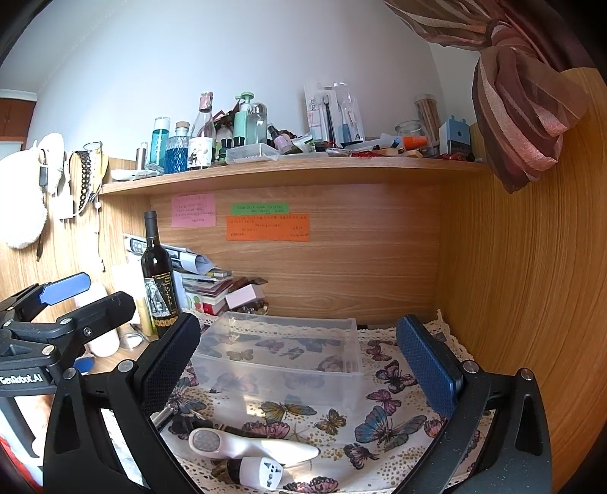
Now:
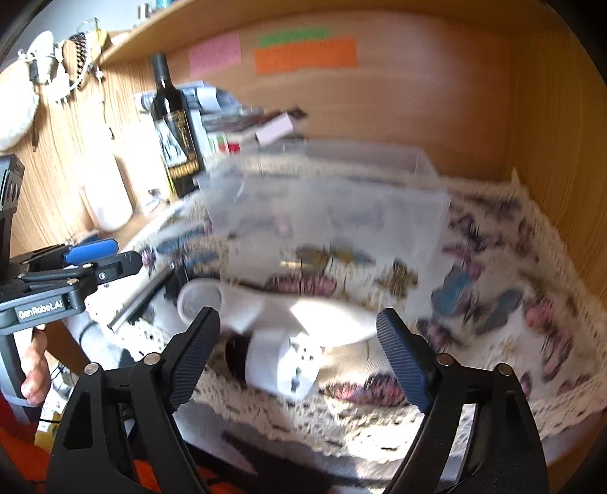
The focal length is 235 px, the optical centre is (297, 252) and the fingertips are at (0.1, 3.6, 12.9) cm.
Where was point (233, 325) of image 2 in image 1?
[229, 454]
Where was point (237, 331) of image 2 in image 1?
[232, 457]
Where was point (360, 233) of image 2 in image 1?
[306, 390]
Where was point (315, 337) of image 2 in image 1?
[277, 460]
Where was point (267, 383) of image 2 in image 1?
[253, 483]
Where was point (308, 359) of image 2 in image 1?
[275, 471]
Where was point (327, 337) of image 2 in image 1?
[285, 459]
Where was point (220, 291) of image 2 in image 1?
[218, 435]
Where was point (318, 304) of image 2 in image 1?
[278, 442]
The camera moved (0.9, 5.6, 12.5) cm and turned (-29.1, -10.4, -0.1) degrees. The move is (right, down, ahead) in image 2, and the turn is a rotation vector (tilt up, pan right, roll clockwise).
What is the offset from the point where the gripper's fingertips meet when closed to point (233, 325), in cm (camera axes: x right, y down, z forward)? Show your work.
In image 1: (229, 454)
Lens distortion: too large to triangulate
Depth ≈ 14.7 cm
Right of the camera ≈ -4.3 cm
Down from the camera ≈ 4.8 cm
From the fingertips = (right, down, depth) − fingertips = (-4.3, 4.8, 14.7) − (0.1, 3.6, 12.9) = (-4.4, 1.2, 1.8) cm
Would closing now pinch that exact spot? maybe
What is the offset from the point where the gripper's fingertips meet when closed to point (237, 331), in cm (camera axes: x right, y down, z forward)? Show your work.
In image 1: (232, 457)
Lens distortion: too large to triangulate
Depth ≈ 14.7 cm
Right of the camera ≈ -4.0 cm
Down from the camera ≈ 5.3 cm
From the fingertips = (right, down, depth) − fingertips = (-4.0, 5.3, 14.7) − (0.1, 3.6, 12.9) = (-4.1, 1.7, 1.8) cm
Would closing now pinch that exact spot? no
